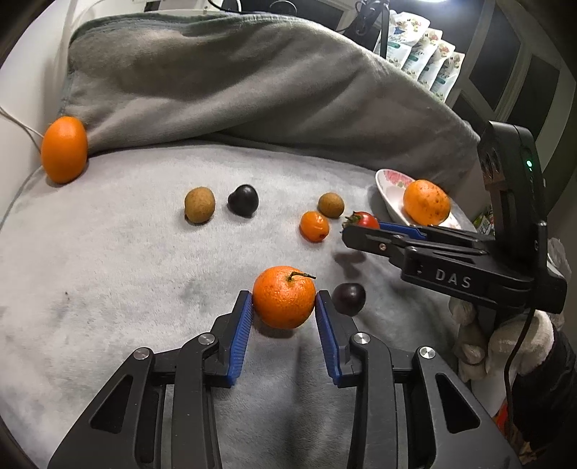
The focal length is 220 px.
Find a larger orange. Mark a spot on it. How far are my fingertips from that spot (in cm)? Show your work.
Where the fingertips would meet: at (283, 297), depth ≈ 13.1 cm
Larger orange: at (283, 292), depth ≈ 11.1 cm
Forward = object depth - fingertip depth = 11.1 - 13.1 = -2.0 cm
Right of the fingertips ≈ 0.0 cm
Down from the fingertips ≈ -0.8 cm
Straight-line distance = √(forward² + right² + down²) = √((-2.0)² + 0.0² + (-0.8)²) = 2.2 cm
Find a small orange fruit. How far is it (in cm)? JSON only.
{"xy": [425, 202], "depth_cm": 24.6}
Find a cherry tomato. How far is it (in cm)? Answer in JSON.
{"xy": [361, 219], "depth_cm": 17.2}
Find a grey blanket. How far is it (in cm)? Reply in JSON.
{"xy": [105, 269], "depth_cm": 11.7}
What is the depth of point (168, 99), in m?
0.204
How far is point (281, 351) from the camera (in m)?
0.122
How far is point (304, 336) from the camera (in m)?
0.133
